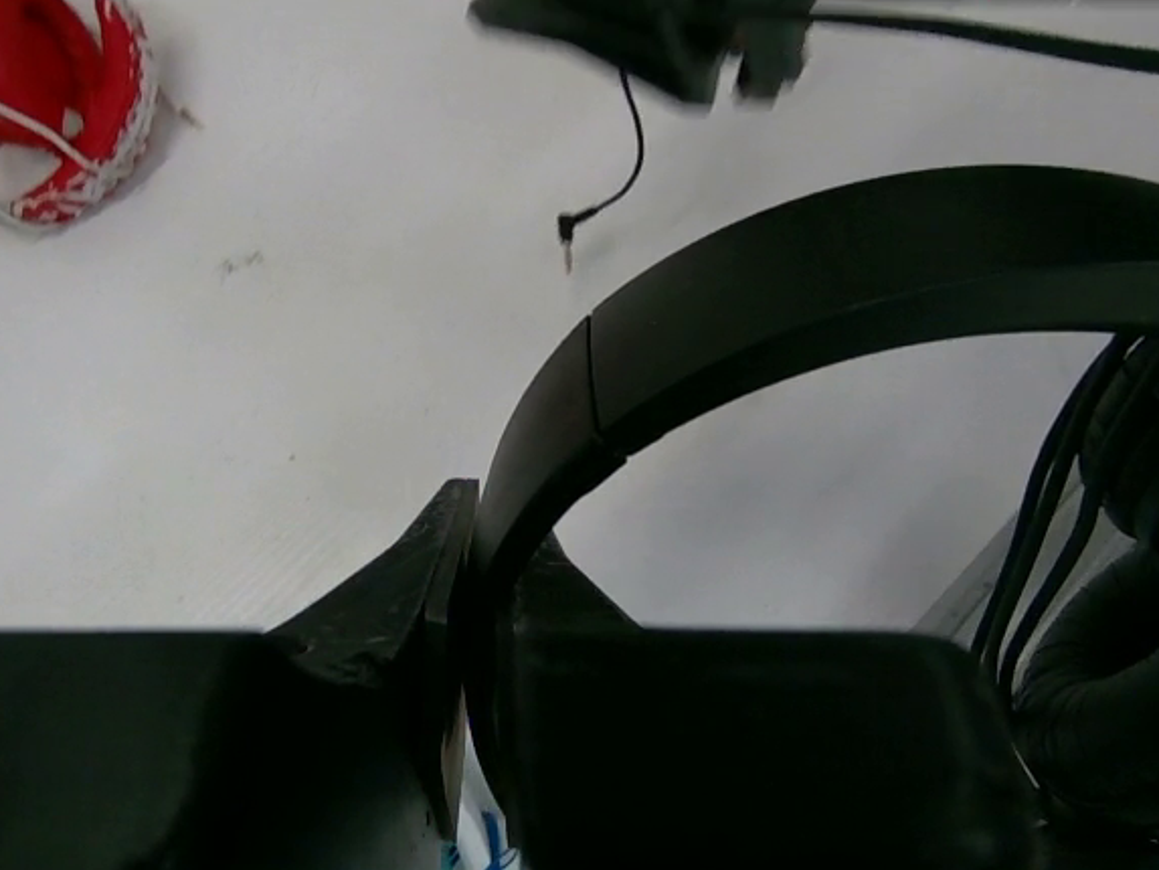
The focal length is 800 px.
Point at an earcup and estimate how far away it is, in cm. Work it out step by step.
Pixel: (1091, 719)
Edge pixels: (1091, 583), (1091, 818)
Span in the image = 818 - 583 = 235 px
Real span ≈ 4.1 cm
Depth = focal length * real span / span in the image = 800 * 4.1 / 235 = 14.0 cm
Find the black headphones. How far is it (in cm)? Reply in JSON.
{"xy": [830, 278], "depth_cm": 7.4}
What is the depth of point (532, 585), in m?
0.09
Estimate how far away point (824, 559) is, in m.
0.41
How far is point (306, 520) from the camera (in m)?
0.40
